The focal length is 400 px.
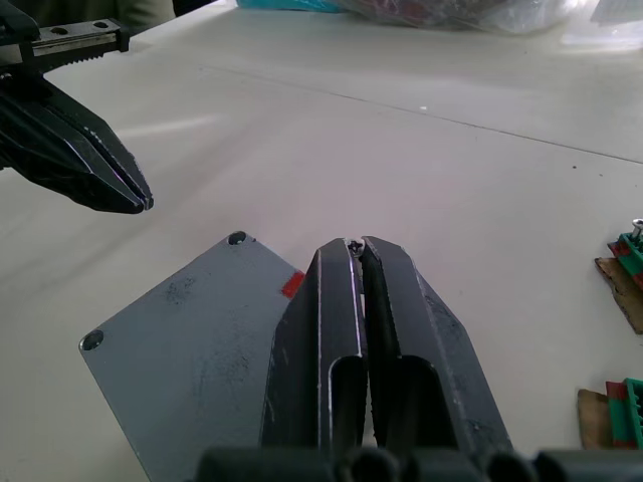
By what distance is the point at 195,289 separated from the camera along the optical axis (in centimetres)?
13.4

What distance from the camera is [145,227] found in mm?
244

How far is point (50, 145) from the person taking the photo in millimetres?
138

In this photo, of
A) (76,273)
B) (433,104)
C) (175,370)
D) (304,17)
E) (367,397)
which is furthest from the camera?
(304,17)

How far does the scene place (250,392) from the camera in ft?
0.348

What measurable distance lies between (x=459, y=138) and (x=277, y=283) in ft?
0.637

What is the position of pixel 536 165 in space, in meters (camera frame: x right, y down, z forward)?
(0.129, -0.044, 0.234)

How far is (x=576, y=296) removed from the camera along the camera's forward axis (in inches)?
6.52

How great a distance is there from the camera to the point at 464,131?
274mm

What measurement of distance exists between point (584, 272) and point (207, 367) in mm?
163

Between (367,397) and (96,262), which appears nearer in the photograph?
(367,397)

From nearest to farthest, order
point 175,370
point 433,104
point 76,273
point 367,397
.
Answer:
point 367,397
point 175,370
point 76,273
point 433,104

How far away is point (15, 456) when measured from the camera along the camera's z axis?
144 mm

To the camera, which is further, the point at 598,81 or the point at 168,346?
the point at 598,81

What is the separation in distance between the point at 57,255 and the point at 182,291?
15.2 centimetres

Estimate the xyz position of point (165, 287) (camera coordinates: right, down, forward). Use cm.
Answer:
(-5.4, 1.7, 13.5)

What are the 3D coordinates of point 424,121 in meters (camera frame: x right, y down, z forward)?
(0.077, -0.088, 0.293)

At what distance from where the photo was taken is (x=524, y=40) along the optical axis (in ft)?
1.193

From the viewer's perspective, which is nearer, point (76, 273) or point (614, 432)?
point (614, 432)

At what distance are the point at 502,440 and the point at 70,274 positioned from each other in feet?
0.783

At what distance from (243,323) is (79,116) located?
10.2 centimetres

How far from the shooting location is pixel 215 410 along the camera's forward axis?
0.339 ft
